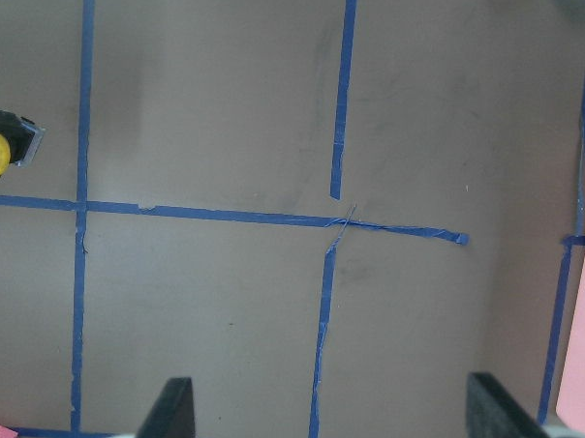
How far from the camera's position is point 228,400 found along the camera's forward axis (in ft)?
1.48

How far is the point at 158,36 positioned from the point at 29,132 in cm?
15.2

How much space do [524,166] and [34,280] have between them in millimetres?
488

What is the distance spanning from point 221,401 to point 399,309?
0.20 m

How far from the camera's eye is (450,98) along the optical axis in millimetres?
427

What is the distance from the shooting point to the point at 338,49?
0.42 m

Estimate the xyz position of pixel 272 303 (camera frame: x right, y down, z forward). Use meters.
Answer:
(-0.020, 0.083, 0.443)

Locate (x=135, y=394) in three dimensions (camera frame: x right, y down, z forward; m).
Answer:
(-0.158, 0.177, 0.450)

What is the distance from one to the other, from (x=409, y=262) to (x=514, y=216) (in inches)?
4.42

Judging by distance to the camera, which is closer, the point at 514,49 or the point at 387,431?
the point at 514,49

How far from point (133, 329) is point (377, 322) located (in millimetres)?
242

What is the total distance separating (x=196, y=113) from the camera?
0.42 m

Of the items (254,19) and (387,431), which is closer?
(254,19)

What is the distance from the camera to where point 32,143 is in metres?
0.34

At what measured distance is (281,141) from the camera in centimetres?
42.8

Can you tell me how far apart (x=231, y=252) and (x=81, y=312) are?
16.0cm

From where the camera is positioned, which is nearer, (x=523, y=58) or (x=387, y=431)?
(x=523, y=58)

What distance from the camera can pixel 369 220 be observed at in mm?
437

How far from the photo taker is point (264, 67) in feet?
1.38

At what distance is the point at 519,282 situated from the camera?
0.45 metres

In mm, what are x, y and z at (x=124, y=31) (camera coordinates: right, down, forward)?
(-155, -173, 416)
